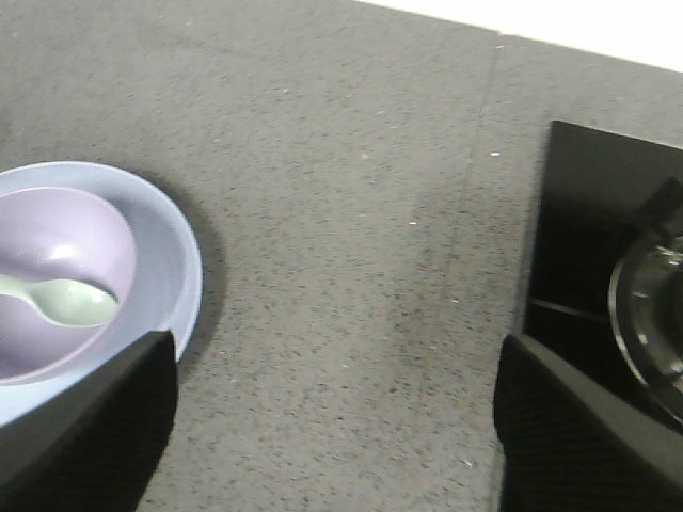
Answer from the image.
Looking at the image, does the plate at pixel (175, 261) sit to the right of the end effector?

No.

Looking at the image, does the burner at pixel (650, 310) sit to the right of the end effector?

Yes.

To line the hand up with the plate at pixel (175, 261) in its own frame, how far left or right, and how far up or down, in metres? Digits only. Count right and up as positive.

-0.121, -0.084

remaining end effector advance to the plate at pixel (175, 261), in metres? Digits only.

0.259

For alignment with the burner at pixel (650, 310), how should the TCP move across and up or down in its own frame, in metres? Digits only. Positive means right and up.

0.223, -0.114

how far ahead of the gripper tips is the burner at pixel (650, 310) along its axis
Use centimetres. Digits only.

23.8

